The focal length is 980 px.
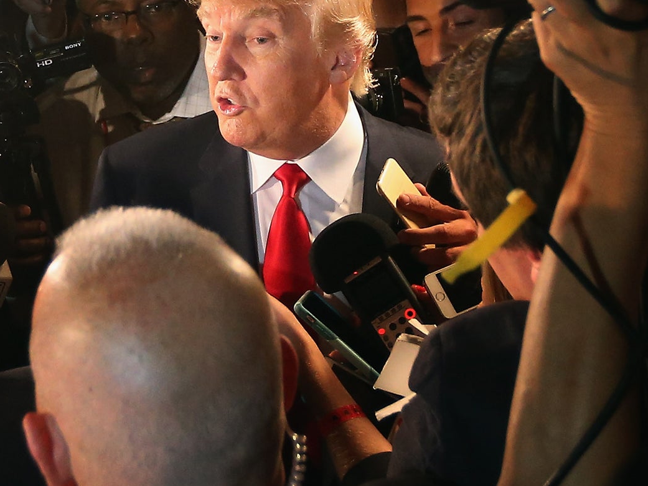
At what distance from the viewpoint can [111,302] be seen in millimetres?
1061

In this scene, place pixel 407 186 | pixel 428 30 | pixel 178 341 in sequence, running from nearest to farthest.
pixel 178 341 → pixel 407 186 → pixel 428 30

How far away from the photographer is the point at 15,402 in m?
1.53

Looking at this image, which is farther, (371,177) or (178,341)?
(371,177)

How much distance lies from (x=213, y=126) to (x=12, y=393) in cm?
122

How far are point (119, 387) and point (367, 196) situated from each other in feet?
4.97

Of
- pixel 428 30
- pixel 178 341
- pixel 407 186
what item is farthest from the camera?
pixel 428 30

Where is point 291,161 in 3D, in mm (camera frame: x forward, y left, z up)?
(2479, 85, 208)

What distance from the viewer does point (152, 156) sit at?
8.48 feet

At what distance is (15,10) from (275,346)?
3.04 meters

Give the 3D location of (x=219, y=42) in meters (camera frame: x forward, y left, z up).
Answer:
(2.41, 0.26, 0.50)

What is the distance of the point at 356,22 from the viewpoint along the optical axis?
249cm

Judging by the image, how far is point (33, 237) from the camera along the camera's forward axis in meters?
2.98

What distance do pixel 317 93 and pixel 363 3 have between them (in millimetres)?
288

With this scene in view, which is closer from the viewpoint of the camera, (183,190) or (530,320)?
(530,320)

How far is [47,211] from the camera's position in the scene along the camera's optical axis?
3175mm

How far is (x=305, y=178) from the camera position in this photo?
2.48m

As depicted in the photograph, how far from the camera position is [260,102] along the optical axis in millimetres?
2376

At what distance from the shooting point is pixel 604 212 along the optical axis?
1136 millimetres

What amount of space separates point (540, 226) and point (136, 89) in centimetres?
236

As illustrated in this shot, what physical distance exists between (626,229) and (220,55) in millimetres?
1459

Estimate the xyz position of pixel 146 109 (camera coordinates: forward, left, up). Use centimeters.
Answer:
(334, 62, 46)
